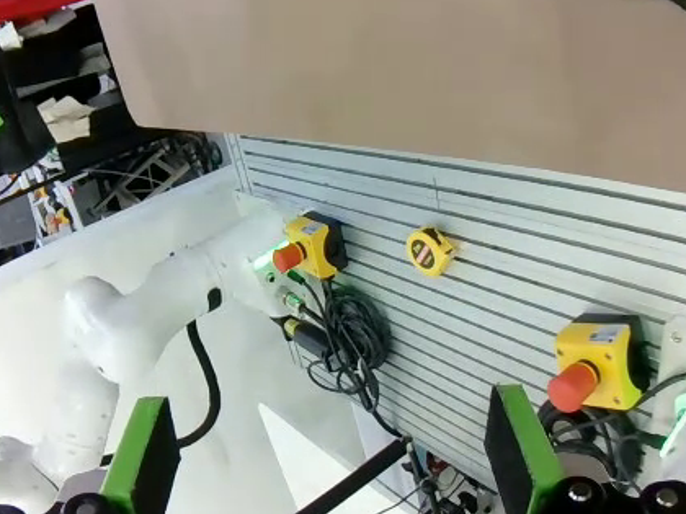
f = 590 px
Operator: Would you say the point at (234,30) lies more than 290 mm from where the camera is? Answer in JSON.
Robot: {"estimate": true}
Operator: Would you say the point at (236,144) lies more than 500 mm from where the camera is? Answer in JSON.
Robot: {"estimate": true}
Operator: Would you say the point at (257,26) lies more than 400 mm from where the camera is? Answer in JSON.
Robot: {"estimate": true}
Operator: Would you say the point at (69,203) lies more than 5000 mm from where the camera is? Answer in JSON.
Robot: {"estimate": false}
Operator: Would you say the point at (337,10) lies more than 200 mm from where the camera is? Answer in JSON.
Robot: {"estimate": true}
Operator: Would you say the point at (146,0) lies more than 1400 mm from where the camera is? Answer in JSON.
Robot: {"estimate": false}
